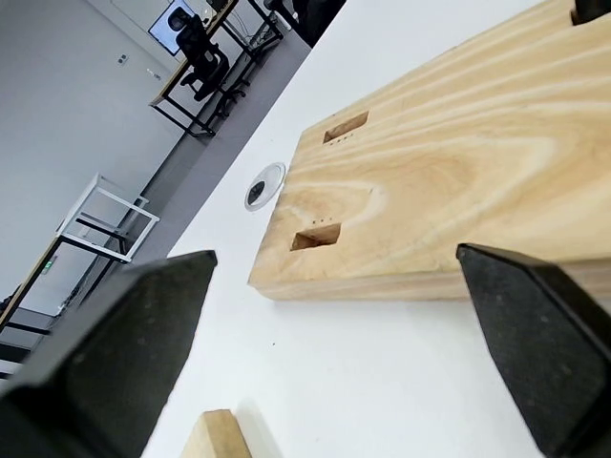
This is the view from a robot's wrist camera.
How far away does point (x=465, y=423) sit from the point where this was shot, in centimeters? 11.3 centimeters
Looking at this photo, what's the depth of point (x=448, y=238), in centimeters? 12.4 centimeters
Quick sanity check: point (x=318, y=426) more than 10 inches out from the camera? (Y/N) N
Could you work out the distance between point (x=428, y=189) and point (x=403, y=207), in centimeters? 1.4 centimeters
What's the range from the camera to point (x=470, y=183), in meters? 0.129 meters
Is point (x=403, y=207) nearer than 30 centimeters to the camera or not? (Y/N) Y
